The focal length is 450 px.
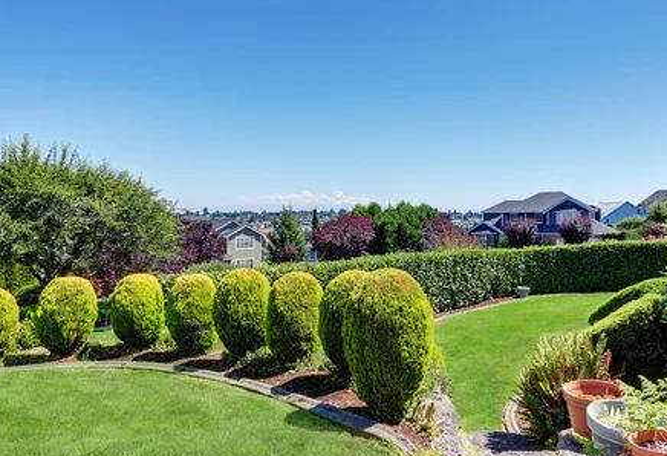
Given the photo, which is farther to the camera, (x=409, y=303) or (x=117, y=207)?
(x=117, y=207)

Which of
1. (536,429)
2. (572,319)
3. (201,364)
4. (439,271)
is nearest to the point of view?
(536,429)

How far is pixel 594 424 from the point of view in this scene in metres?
3.77

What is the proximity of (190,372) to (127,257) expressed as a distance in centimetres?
1117

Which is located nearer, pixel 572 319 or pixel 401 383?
pixel 401 383

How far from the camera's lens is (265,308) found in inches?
284

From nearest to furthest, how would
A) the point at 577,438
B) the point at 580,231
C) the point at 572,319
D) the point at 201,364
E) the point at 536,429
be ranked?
the point at 577,438
the point at 536,429
the point at 201,364
the point at 572,319
the point at 580,231

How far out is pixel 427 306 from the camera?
16.0ft

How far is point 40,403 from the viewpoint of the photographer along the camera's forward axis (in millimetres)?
5920

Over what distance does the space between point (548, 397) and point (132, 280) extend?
6922 mm

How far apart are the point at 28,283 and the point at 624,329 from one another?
83.8ft

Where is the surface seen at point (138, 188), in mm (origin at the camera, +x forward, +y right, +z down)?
(18021, -7496, -1532)

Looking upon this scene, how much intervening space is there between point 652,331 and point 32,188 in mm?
17043

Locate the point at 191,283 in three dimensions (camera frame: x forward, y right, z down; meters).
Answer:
(7.80, -2.35, 0.94)

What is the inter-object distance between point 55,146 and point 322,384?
15.7 m

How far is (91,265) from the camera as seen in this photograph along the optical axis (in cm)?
1664

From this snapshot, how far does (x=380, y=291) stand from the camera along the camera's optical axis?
470cm

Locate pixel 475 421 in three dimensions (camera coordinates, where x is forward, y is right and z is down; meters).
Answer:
(6.57, 2.13, 2.89)

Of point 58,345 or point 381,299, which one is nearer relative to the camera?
point 381,299

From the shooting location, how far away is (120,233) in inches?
647

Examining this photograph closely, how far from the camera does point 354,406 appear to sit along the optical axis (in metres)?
5.28

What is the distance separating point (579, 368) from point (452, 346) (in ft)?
18.1

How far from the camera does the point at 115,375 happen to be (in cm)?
697
